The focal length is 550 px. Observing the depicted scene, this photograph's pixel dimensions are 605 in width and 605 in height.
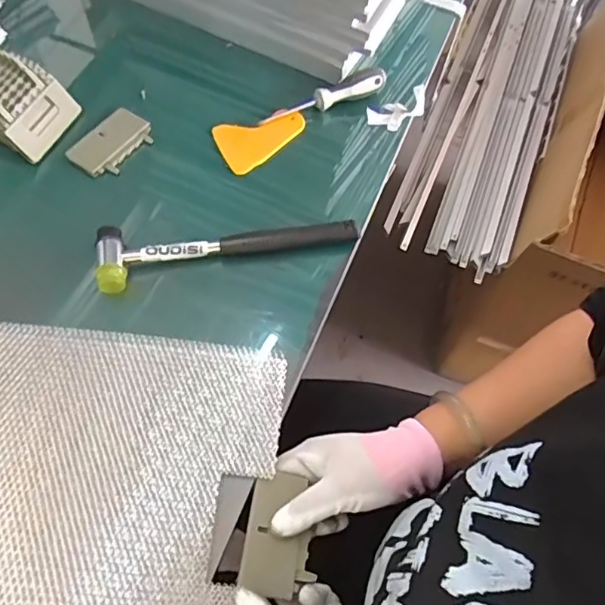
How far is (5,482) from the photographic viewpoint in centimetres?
40.1

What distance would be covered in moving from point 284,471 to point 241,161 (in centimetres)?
32.5

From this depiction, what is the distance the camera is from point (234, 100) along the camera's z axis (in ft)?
2.434

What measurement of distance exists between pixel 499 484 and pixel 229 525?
211mm

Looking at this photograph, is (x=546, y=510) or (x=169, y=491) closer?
(x=546, y=510)

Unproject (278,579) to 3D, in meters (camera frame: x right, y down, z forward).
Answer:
(-0.018, 0.204, 0.405)

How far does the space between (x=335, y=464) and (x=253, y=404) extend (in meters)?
0.081

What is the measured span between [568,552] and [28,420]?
1.232 ft

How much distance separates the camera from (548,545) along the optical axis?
10.23 inches

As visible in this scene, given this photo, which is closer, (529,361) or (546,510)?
(546,510)

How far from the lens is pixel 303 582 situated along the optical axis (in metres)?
0.408

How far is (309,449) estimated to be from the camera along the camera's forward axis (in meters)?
0.442

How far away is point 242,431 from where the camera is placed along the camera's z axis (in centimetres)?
43.9

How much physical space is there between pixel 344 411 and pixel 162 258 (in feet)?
0.998

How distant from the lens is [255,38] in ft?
2.122

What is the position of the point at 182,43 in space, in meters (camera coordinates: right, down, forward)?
(-0.154, -0.332, 0.704)

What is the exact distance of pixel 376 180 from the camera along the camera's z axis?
86.9 centimetres

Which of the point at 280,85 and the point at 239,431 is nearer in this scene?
the point at 239,431

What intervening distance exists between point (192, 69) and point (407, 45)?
303 millimetres

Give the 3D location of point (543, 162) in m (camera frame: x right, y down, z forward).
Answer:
(0.373, -0.217, 0.851)

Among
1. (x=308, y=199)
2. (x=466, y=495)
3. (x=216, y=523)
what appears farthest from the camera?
(x=308, y=199)

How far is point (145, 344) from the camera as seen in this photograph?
455 millimetres

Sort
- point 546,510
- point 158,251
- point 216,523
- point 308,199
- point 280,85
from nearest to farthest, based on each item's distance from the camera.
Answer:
point 546,510, point 216,523, point 158,251, point 280,85, point 308,199
